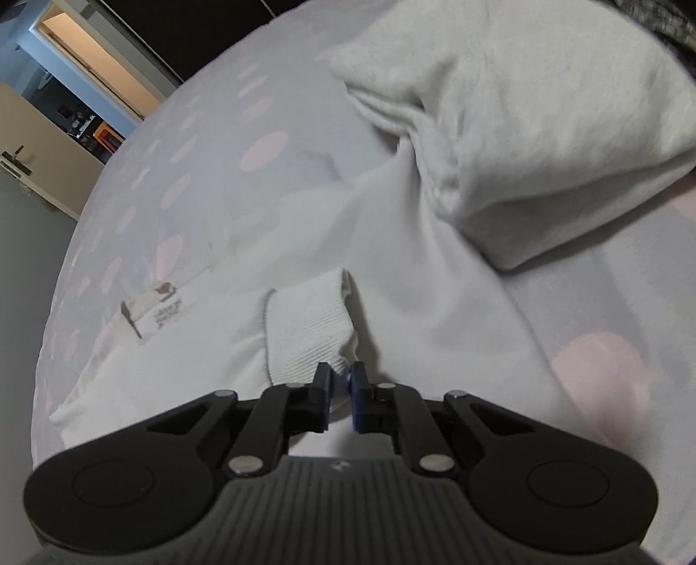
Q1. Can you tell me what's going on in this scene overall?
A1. A black two-fingered gripper is positioned over a white garment spread on a pale grey cover with pink dots. Another bunched-up piece of white fabric lies to the upper right. In the background at the upper left, a door stands open.

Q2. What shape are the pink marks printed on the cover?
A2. Round dots

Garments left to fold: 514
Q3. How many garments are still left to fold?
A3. There are 514 garments left to fold.

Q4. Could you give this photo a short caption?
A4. A black gripper reaches over a white garment laid out on a polka-dot cover.

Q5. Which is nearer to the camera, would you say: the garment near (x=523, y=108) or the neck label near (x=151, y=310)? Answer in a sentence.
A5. Measured from the camera, the closer of the garment near (x=523, y=108) and the neck label near (x=151, y=310) is the garment.

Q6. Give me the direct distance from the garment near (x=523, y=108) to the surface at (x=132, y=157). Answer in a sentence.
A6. Measured in 3D, the distance from the garment near (x=523, y=108) to the surface at (x=132, y=157) is 104.6 cm.

